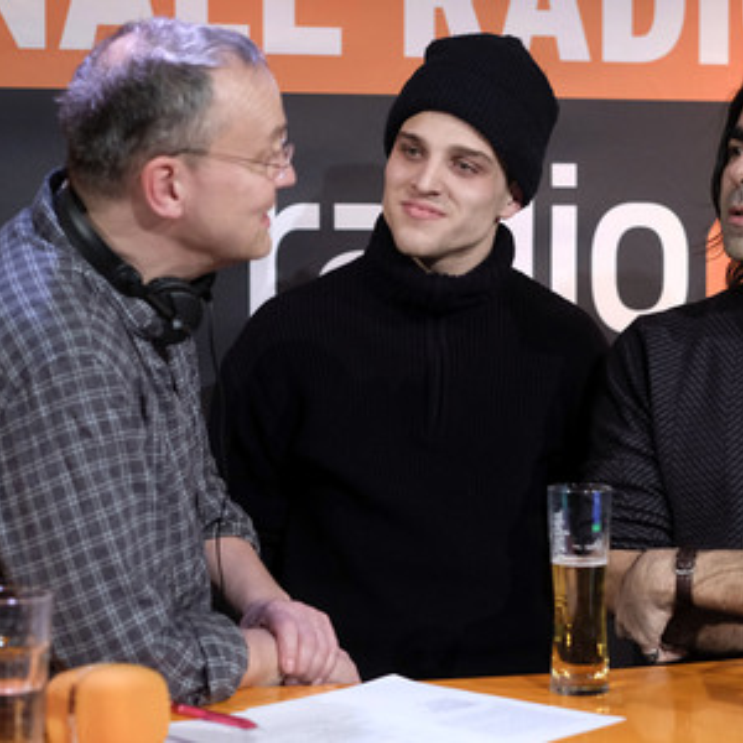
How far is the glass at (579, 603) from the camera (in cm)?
160.0
